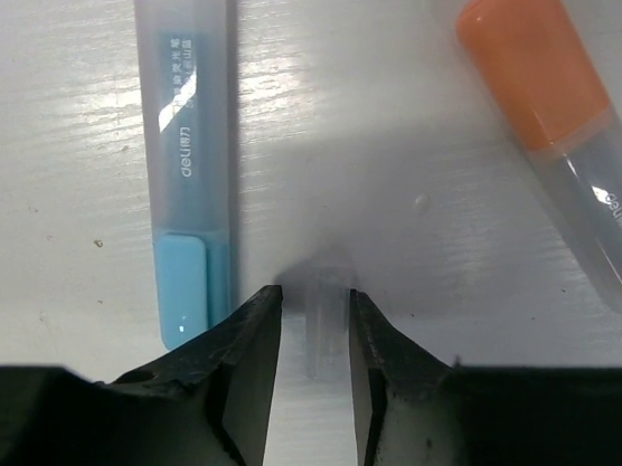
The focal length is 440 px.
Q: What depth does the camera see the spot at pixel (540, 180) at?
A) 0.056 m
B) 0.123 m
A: B)
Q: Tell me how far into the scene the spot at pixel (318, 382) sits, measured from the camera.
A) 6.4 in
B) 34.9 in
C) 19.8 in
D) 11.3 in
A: A)
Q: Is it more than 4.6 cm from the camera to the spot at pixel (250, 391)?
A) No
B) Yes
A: B)
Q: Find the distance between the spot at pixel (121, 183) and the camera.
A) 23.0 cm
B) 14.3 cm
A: B)
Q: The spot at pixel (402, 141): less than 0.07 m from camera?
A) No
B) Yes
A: A)
